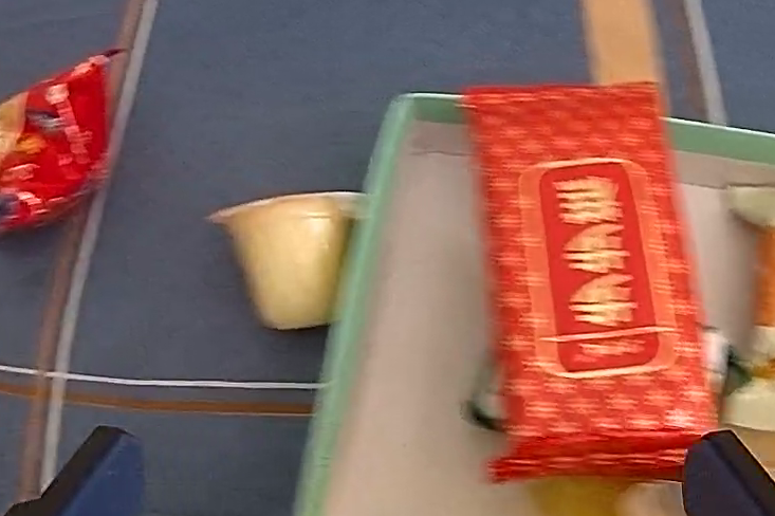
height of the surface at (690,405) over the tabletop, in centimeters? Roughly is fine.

About 4 centimeters

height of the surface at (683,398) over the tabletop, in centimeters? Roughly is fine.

About 4 centimeters

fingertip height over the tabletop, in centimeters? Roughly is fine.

About 6 centimeters

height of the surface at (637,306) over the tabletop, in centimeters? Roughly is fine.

About 4 centimeters

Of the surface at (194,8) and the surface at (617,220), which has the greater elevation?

The surface at (617,220)

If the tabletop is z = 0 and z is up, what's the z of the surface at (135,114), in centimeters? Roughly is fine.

About 0 centimeters

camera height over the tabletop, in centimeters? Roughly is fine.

About 19 centimeters

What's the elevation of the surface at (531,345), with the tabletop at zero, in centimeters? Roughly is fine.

About 4 centimeters

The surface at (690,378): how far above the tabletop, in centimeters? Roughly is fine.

About 4 centimeters

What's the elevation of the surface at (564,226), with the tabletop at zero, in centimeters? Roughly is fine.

About 4 centimeters

